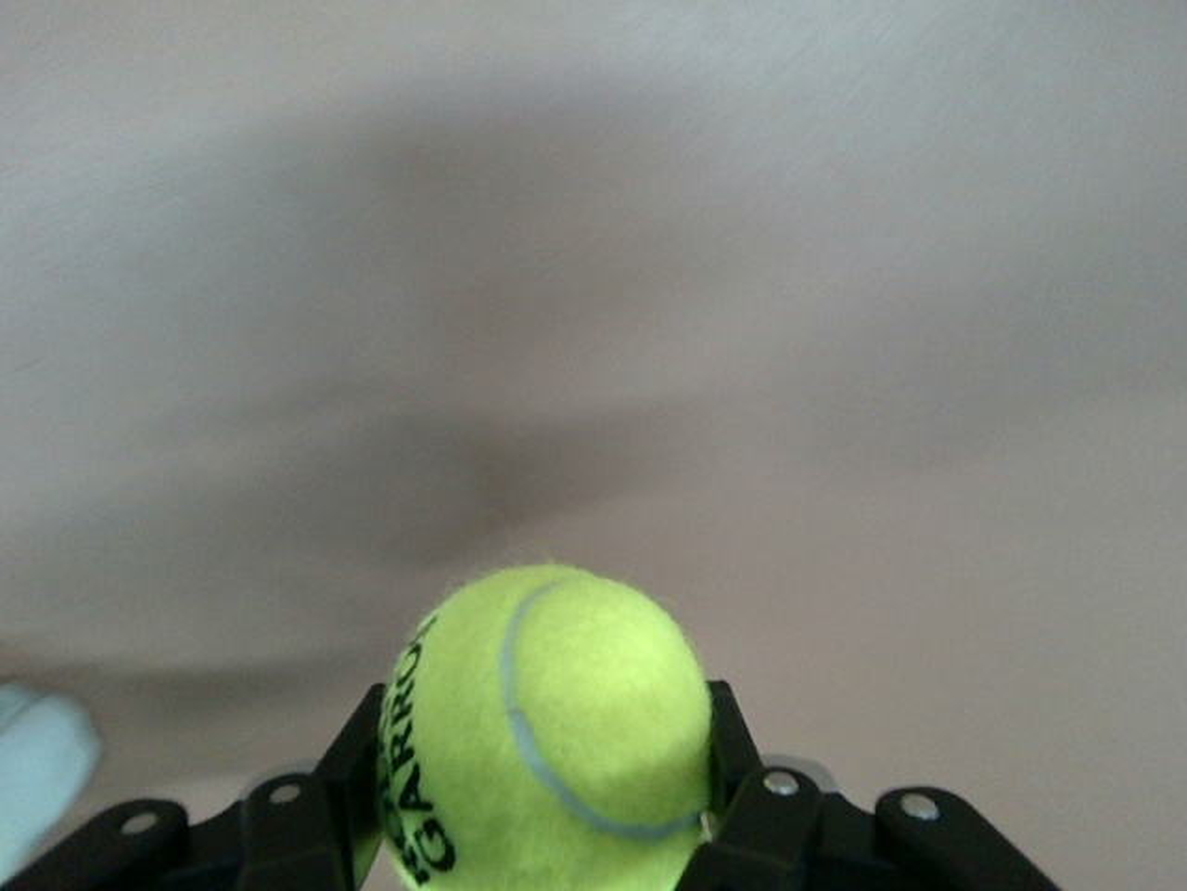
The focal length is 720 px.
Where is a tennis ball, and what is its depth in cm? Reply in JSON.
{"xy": [546, 713], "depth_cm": 11.3}
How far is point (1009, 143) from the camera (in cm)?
22.3
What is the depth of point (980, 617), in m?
0.306
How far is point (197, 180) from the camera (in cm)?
23.9
